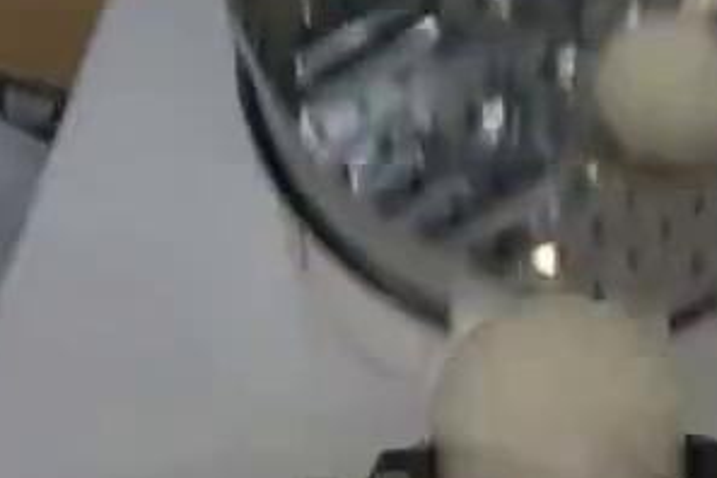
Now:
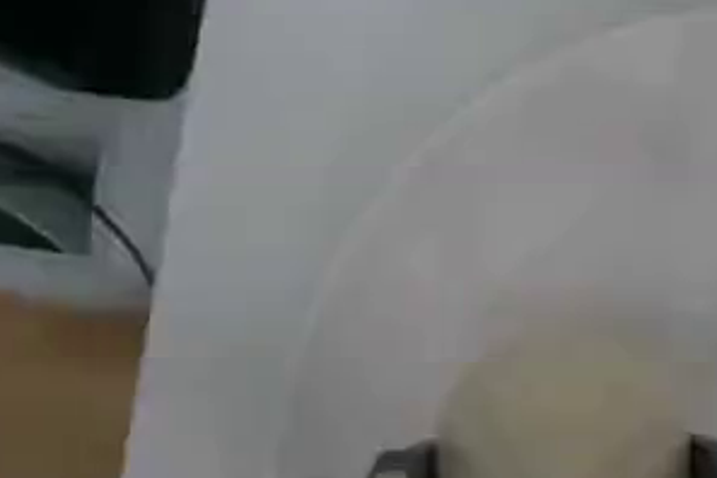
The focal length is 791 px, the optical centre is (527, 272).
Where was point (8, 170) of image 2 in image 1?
out of view
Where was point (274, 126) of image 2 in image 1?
out of view
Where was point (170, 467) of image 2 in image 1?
out of view
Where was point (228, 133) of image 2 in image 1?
out of view
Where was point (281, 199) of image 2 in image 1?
out of view
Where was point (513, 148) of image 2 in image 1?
out of view
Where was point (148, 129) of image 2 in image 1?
out of view
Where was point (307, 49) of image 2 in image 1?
out of view
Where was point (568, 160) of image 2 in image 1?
out of view
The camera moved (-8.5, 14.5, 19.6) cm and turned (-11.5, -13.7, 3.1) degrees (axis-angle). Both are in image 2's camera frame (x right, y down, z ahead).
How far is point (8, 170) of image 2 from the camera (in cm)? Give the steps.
In image 1: out of view, so can't triangulate
Estimated depth ≈ 81.8 cm
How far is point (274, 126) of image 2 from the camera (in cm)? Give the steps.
In image 1: out of view, so can't triangulate
Estimated depth ≈ 27.8 cm
